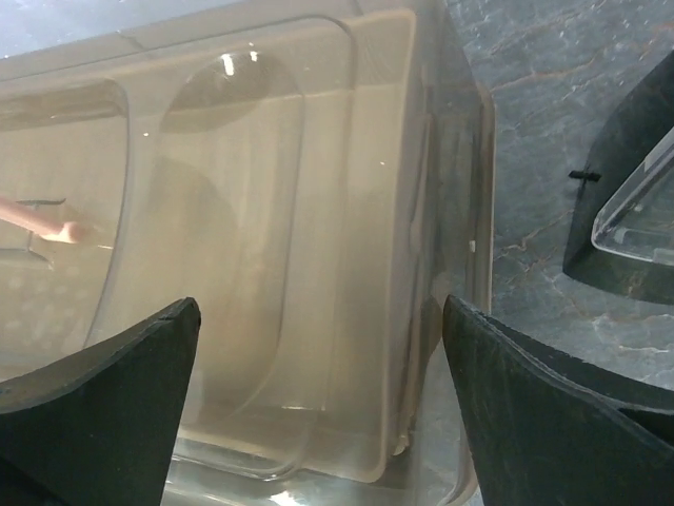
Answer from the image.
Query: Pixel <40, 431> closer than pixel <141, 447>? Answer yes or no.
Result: yes
